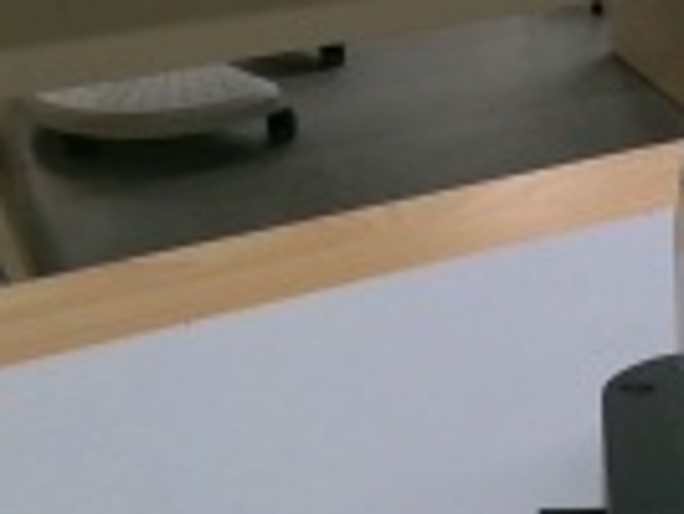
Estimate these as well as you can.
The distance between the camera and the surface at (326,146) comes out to 1.92 metres.
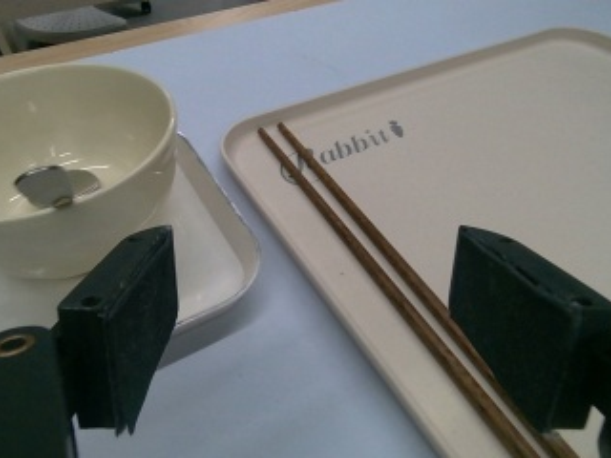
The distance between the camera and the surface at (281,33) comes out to 0.40 metres.
